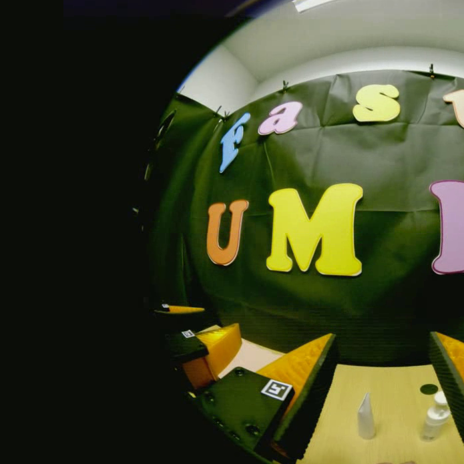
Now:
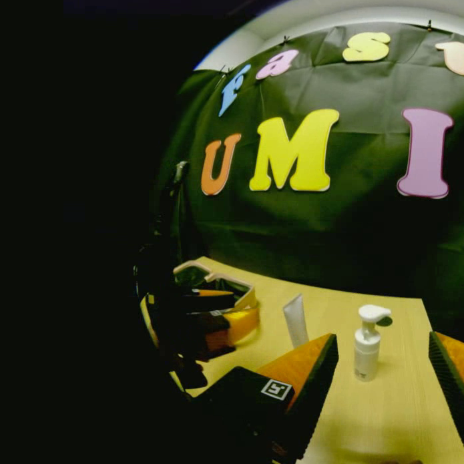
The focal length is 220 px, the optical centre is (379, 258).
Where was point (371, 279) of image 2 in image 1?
[409, 356]
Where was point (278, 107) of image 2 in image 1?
[290, 174]
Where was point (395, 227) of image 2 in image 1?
[431, 305]
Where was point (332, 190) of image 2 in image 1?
[365, 275]
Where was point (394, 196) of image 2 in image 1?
[428, 275]
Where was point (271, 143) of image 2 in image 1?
[287, 219]
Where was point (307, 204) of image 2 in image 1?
[338, 290]
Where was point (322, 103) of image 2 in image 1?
[341, 174]
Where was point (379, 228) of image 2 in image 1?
[415, 308]
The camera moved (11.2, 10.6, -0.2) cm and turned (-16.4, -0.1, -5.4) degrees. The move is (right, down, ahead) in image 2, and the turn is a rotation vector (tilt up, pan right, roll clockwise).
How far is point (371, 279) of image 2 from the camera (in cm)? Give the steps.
In image 1: (409, 356)
Lens distortion: too large to triangulate
Depth by eye: about 81.6 cm
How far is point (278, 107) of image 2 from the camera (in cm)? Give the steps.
In image 1: (290, 174)
Lens distortion: too large to triangulate
Depth by eye: about 59.3 cm
